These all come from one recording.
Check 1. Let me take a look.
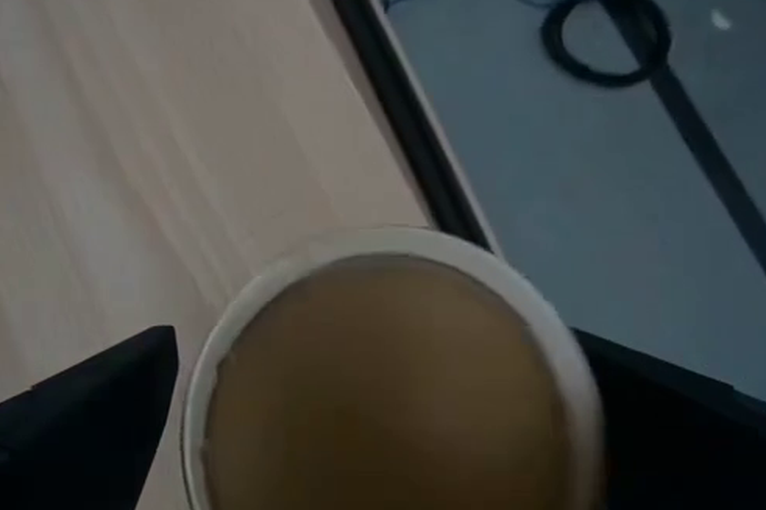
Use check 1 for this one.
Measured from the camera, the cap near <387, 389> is 0.075m away.
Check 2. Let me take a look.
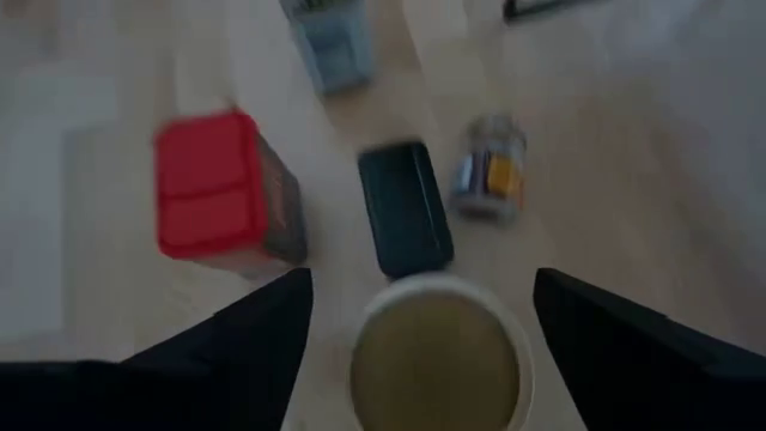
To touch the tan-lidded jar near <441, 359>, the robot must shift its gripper 0.007m right, 0.027m down and 0.001m forward.
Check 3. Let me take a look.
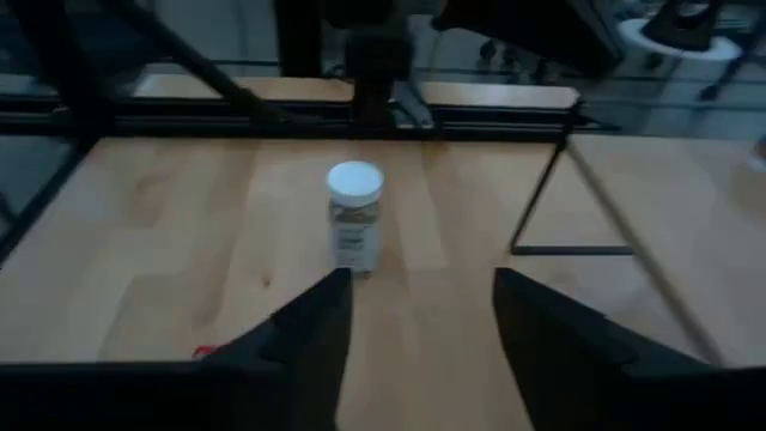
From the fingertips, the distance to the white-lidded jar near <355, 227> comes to 0.222m.
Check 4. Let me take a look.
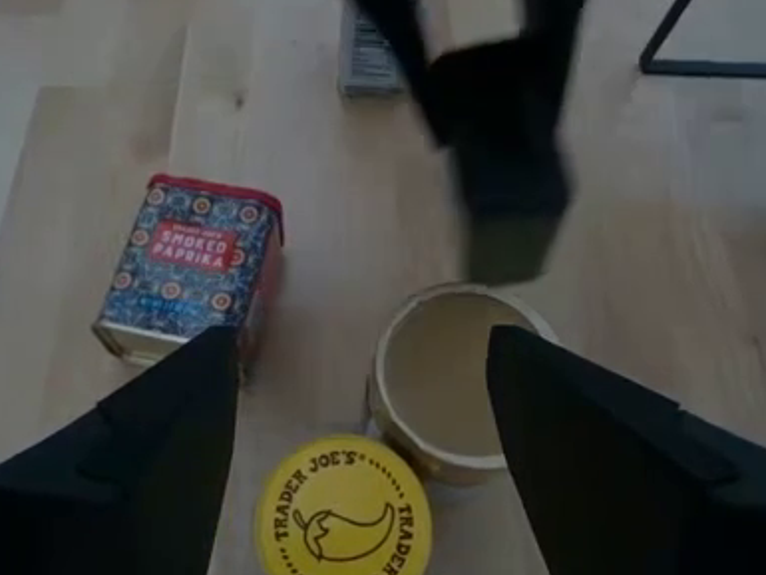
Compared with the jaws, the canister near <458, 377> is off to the right.
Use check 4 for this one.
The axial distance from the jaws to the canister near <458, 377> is 0.071m.
